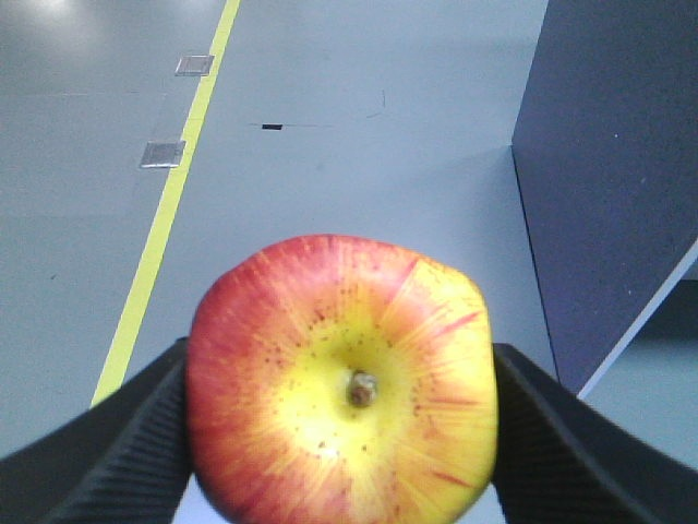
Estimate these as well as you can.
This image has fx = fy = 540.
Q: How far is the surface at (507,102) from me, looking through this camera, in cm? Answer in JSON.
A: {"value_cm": 169.0}
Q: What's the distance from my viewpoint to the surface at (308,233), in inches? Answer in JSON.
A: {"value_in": 48.9}
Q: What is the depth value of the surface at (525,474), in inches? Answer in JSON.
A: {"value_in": 4.0}
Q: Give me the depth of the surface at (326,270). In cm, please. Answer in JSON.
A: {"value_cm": 11.6}
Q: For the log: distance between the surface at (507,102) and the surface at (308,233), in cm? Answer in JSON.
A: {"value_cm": 85.4}
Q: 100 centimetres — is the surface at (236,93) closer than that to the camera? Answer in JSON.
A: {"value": false}
